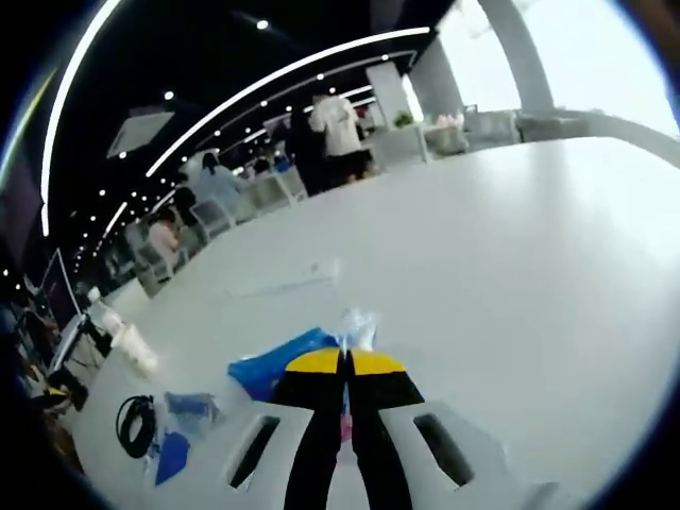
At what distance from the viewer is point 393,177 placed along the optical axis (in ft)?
2.402

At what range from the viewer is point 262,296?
349 millimetres

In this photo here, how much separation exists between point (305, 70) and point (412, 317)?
5278 mm

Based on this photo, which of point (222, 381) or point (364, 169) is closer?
point (222, 381)

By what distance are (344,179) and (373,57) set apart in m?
3.583

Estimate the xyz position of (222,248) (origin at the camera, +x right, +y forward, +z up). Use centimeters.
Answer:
(-46.2, 77.0, 1.1)

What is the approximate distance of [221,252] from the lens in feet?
2.366

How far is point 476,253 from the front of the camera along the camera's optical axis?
251 mm

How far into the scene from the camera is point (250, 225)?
3.023 feet

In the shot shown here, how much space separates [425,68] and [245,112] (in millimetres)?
4152

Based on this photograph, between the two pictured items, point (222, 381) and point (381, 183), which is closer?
point (222, 381)

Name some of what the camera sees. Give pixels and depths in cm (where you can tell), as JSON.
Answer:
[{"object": "thin white strip", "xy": [287, 282], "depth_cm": 36.2}, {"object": "coil", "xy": [136, 423]}, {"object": "table", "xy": [510, 266], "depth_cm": 20.7}]

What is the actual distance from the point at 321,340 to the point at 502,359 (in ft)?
0.461

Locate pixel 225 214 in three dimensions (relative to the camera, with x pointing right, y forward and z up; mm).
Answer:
(-1252, 2133, 391)

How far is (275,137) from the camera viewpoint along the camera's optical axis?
2711 mm

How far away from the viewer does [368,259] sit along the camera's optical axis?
33.5cm

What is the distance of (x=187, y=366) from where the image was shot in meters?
0.244
